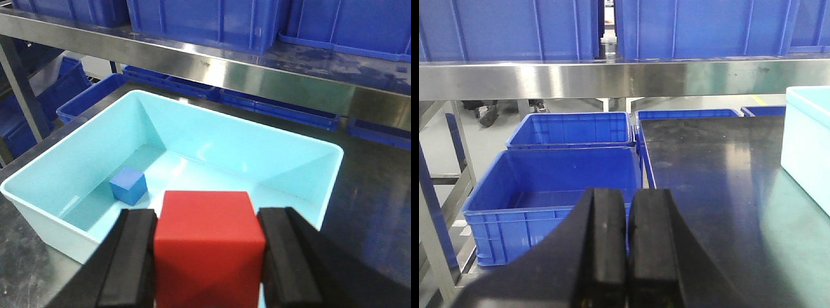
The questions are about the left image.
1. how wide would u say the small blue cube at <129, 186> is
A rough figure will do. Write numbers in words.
five centimetres
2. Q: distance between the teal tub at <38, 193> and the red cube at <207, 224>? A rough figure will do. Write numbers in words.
thirty-five centimetres
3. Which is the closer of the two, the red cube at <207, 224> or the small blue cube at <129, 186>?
the red cube
